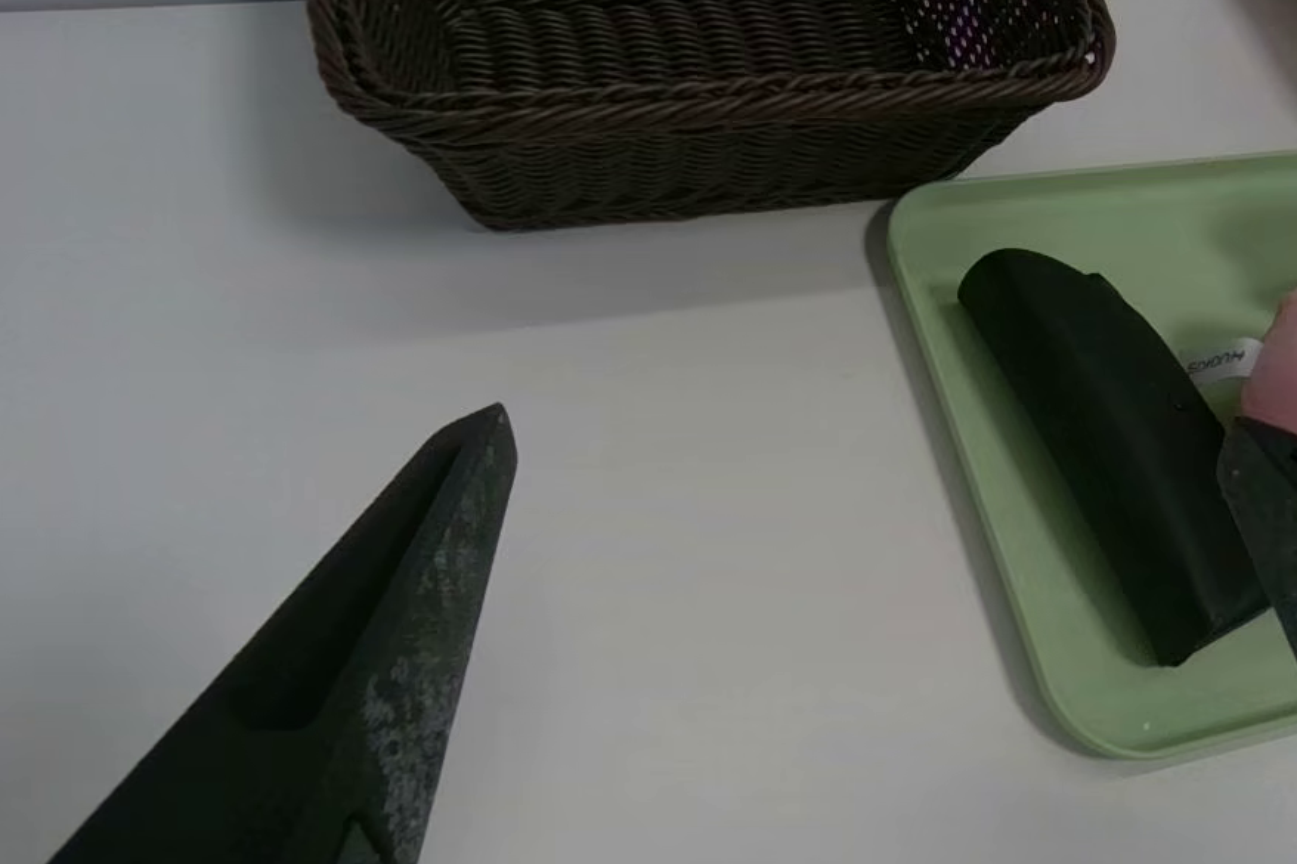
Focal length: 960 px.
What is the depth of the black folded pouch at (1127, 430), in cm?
37.6
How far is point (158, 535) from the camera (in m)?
0.337
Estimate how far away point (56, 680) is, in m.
0.311
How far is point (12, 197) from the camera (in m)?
0.396
